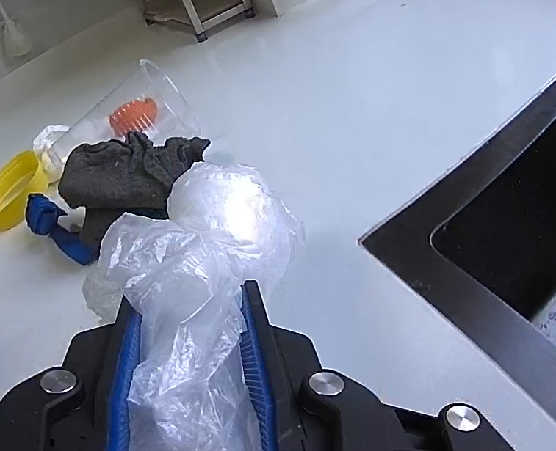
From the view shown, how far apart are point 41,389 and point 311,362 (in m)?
0.053

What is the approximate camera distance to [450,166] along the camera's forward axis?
232 mm

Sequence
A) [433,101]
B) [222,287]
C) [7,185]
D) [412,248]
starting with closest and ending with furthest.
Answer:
[222,287]
[412,248]
[433,101]
[7,185]

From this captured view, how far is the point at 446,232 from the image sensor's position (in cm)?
20.5

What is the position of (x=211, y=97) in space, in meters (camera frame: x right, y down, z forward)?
(-0.055, -0.109, 0.372)

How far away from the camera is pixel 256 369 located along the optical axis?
9.0cm

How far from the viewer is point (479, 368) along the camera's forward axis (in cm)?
15.1

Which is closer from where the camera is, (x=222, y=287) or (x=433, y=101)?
(x=222, y=287)

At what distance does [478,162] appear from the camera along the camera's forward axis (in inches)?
8.99

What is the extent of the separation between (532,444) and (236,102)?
0.311m

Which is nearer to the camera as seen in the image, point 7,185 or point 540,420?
point 540,420

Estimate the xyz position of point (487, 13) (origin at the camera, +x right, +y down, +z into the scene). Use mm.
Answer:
(205, -188, 357)

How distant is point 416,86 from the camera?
0.298 m

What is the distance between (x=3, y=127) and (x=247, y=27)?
34.2cm

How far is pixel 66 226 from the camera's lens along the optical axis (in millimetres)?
264

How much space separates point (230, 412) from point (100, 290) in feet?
0.176

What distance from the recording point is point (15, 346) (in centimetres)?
21.6

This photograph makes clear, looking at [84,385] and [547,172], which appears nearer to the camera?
[84,385]

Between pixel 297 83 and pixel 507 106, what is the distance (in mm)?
166

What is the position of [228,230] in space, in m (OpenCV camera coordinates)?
(-0.014, 0.001, 0.128)

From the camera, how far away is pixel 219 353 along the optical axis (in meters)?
0.100

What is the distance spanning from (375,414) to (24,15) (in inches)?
27.58

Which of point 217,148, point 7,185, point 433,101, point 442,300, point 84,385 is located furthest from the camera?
point 7,185
